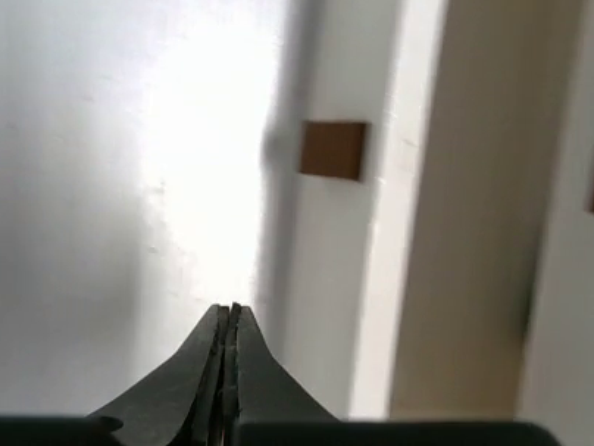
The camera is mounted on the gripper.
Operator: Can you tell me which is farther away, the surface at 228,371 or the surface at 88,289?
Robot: the surface at 88,289
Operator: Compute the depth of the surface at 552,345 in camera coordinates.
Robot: around 193 mm
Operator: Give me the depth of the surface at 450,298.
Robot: around 283 mm
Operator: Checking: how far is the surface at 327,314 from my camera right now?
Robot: around 211 mm
